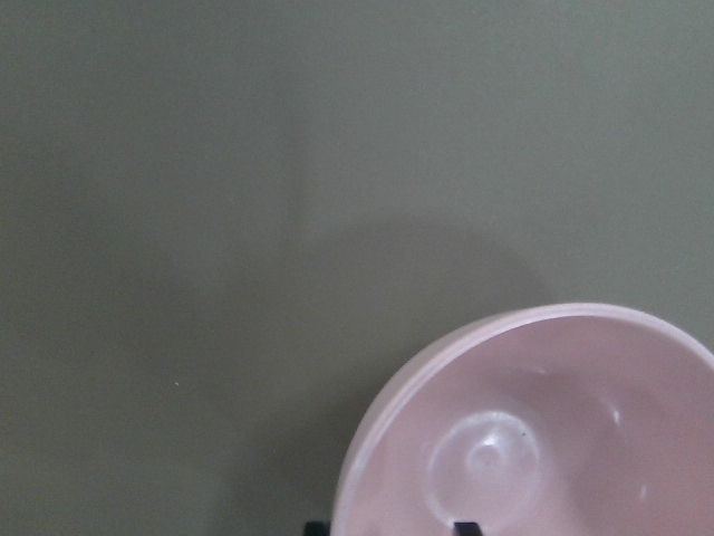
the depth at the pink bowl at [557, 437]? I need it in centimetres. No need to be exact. 19 cm.
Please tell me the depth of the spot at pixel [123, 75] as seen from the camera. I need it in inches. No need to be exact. 7 in.
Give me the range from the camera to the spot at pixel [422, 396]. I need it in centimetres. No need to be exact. 18 cm.
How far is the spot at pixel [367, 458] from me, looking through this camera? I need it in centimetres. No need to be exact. 18 cm.
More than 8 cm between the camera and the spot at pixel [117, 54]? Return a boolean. True
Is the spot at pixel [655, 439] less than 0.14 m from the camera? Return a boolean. False
